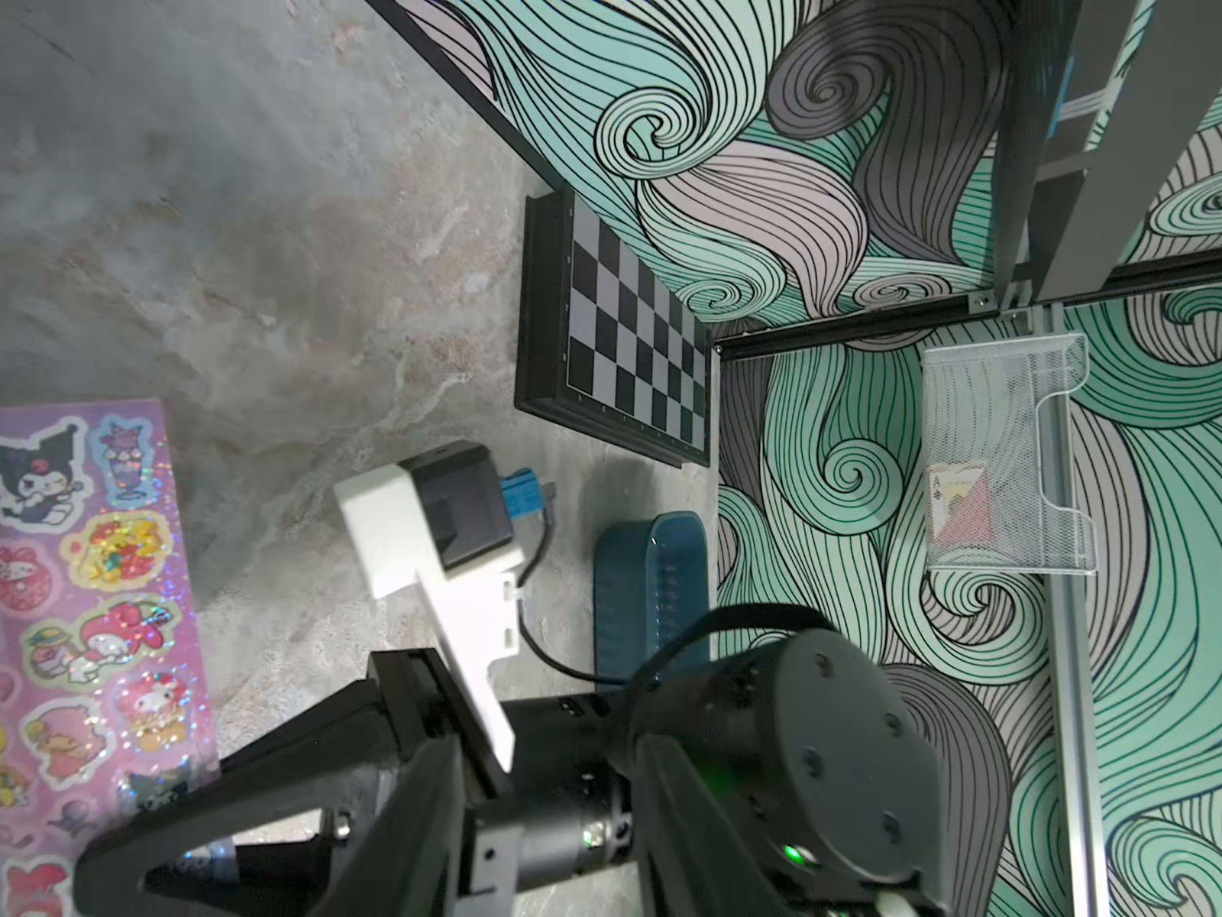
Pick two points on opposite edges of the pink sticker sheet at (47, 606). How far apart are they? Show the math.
Real size ~ 10.2 cm
Edge pixels: (16, 408), (86, 844)
Size in pixels = sqrt((86 - 16)**2 + (844 - 408)**2) = 442 px
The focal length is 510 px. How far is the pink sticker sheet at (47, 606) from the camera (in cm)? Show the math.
Depth = focal length * real size / size in pixels = 510 * 10.2 / 442 = 11.8 cm
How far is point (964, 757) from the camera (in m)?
0.674
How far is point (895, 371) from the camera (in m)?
0.775
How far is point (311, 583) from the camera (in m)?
0.286
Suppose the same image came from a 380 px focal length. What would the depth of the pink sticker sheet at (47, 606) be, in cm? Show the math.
Depth = focal length * real size / size in pixels = 380 * 10.2 / 442 = 8.8 cm
